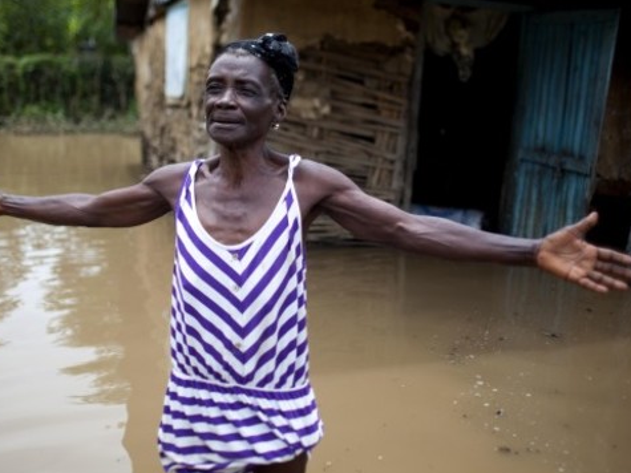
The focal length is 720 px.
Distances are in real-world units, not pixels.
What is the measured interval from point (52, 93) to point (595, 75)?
15670 millimetres

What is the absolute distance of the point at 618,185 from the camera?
7.00 meters

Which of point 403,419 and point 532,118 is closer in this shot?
point 403,419

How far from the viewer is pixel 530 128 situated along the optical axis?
6990mm

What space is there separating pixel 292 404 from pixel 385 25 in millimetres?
4893

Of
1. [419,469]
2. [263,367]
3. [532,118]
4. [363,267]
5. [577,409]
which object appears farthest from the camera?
[532,118]

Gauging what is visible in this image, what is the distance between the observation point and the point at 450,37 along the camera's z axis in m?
7.27

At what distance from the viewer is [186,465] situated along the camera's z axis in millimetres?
1899

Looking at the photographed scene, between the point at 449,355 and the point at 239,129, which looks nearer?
the point at 239,129

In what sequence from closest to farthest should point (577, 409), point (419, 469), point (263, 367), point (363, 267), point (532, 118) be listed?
point (263, 367) < point (419, 469) < point (577, 409) < point (363, 267) < point (532, 118)

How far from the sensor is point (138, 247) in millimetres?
6248

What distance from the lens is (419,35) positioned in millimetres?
6405

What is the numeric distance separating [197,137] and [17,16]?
1960 centimetres

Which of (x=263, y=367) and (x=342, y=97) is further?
(x=342, y=97)

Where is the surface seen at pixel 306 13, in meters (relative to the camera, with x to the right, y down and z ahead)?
(-0.08, -1.85, 5.94)

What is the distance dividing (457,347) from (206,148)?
334 centimetres

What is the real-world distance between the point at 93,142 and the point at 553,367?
44.2 feet

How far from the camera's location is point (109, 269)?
552 centimetres

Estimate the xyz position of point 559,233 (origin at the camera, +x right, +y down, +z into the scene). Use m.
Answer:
(0.61, -0.01, 1.82)

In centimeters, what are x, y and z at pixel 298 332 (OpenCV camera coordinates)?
(-5, 26, 192)

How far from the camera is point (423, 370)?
12.6 ft

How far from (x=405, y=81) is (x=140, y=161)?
25.6 feet

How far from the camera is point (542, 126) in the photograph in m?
6.81
